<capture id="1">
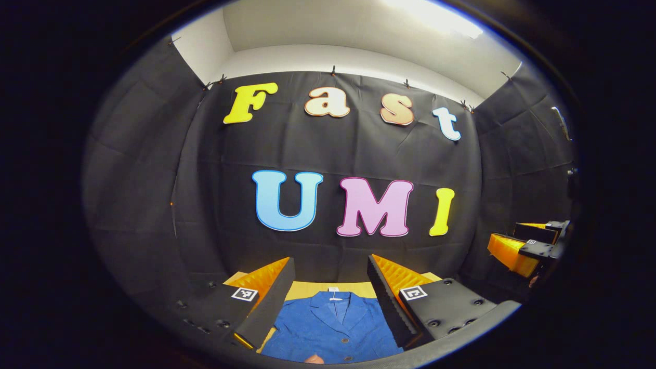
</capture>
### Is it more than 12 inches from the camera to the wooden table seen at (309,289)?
Yes.

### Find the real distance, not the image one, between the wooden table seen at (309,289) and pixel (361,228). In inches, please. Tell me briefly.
About 16.2 inches.

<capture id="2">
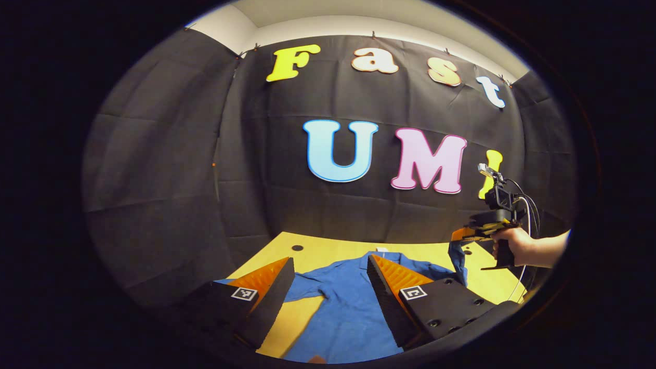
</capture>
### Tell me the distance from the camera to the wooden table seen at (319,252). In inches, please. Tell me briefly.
25.6 inches or so.

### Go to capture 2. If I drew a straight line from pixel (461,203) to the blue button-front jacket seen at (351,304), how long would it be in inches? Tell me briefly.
Straight line: 27.7 inches.

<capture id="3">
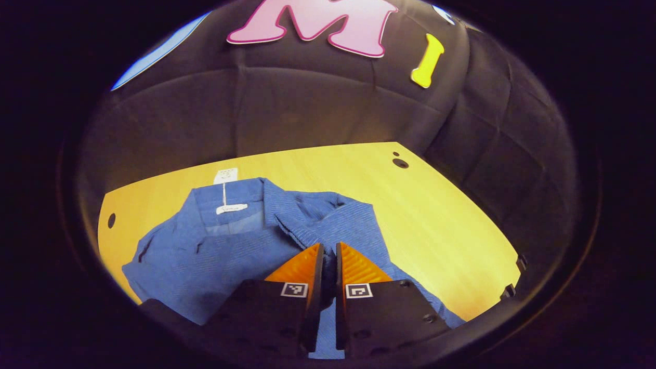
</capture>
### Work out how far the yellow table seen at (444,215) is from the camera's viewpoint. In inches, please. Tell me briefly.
Around 11.7 inches.

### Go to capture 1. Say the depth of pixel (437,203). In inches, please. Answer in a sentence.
The camera is 28.5 inches from pixel (437,203).

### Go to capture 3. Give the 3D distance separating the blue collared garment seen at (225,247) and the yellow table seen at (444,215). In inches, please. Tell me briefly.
Estimated: 15.9 inches.

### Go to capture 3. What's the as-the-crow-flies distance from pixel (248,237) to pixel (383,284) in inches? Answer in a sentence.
My estimate is 6.7 inches.

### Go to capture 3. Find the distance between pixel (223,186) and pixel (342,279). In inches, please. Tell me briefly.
10.5 inches or so.

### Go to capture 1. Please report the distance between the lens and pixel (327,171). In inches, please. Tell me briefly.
About 29.5 inches.

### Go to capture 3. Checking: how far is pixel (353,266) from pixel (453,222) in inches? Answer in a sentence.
It comes to 12.7 inches.

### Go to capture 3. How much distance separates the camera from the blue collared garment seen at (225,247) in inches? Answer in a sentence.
I'd estimate 6.3 inches.

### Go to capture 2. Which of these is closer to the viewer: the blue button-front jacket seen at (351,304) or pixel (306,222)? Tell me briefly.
Should be the blue button-front jacket seen at (351,304).

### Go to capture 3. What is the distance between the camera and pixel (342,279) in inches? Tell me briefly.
Depth: 3.1 inches.

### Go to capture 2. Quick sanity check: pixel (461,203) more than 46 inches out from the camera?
No.

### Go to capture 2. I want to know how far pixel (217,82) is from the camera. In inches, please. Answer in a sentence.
Pixel (217,82) sits about 23.9 inches away.

